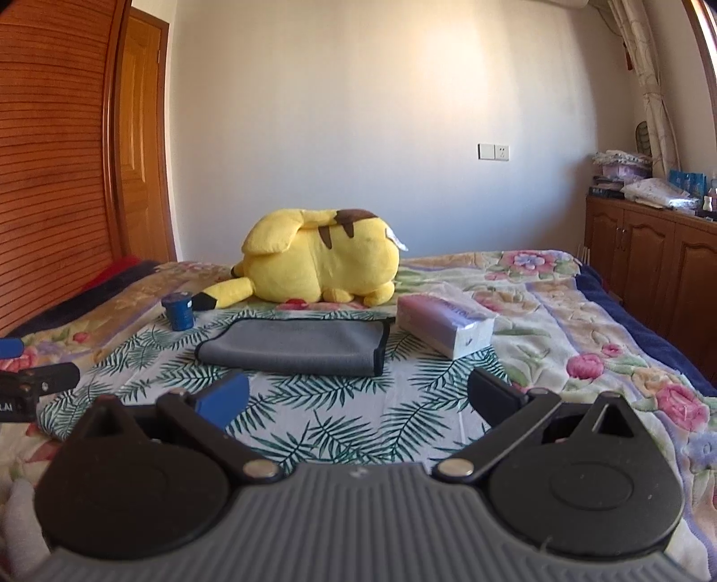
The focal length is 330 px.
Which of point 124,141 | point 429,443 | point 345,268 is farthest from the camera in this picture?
point 124,141

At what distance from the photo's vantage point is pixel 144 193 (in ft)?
5.14

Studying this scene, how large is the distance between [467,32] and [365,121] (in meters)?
0.80

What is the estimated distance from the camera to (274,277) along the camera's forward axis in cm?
74.7

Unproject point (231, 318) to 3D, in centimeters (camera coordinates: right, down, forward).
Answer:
(-27.0, 5.0, 66.1)

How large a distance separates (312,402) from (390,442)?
11.8cm

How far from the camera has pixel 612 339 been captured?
50.7 centimetres

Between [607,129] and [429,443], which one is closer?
[429,443]

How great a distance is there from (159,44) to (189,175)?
987mm

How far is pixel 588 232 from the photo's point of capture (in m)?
1.53

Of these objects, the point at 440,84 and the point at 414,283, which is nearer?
the point at 414,283

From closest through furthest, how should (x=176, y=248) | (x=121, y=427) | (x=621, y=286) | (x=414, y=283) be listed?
(x=121, y=427) → (x=414, y=283) → (x=621, y=286) → (x=176, y=248)

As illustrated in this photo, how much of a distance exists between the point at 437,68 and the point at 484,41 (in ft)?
1.12

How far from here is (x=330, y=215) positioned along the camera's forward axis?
76.9cm

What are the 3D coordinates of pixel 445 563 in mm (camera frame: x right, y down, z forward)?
(12, 38, 34)

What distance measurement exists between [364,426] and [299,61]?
1.86 metres

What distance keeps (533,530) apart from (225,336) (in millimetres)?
572

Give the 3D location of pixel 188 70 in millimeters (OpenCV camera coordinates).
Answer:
(-1081, -1407, 1528)

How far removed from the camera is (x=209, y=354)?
471 millimetres

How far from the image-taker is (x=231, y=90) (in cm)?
156.3

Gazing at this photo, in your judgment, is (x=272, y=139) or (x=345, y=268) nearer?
(x=345, y=268)

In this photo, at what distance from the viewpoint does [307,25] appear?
139.2 cm

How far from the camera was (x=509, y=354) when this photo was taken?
497mm
